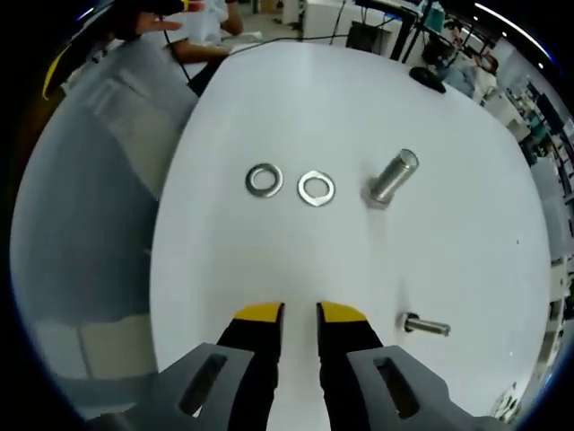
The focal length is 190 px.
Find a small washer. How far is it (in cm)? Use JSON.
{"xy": [319, 201], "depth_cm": 16.8}
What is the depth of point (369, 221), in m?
0.165
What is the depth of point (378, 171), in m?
0.184
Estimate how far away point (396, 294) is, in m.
0.144
